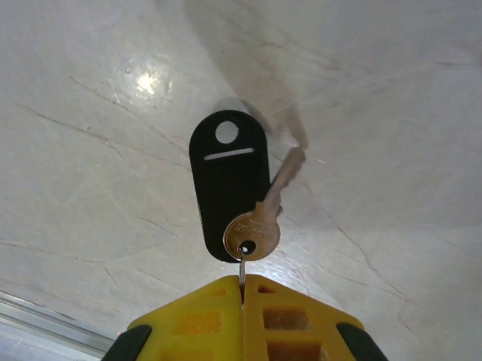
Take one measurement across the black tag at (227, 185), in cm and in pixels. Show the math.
Actual span ~ 2.3 cm
Opposite edges: (195, 189), (269, 182)
Apparent span = sqrt((269 - 195)**2 + (189 - 182)**2) = 74 px
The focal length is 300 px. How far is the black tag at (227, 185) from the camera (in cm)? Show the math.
Distance from the camera = focal length * actual span / apparent span = 300 * 2.3 / 74 = 9.3 cm
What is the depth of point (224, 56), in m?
0.072
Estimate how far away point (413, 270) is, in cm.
11.1
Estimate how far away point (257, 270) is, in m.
0.126
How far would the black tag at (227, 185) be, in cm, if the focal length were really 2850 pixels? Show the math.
Distance from the camera = focal length * actual span / apparent span = 2850 * 2.3 / 74 = 88.6 cm
